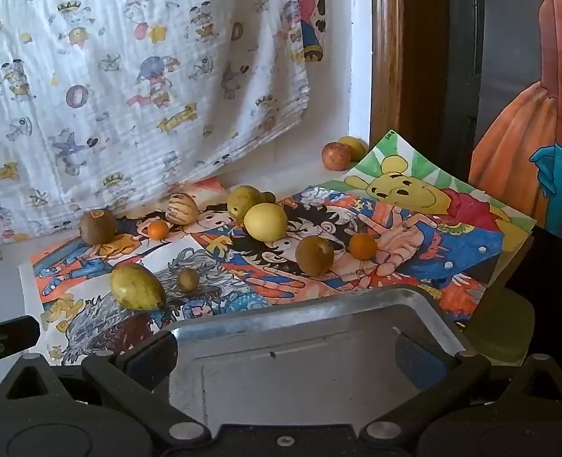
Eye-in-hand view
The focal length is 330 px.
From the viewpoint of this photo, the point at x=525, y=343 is 573 millimetres away.
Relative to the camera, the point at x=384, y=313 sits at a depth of 347 millimetres.
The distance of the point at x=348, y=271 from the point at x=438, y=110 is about 596 millimetres.
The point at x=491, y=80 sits 643 millimetres from the camera.
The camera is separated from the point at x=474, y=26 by 616 millimetres.
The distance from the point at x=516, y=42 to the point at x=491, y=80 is 127 millimetres.
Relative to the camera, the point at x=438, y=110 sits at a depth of 766 millimetres.
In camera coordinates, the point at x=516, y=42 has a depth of 546 millimetres.
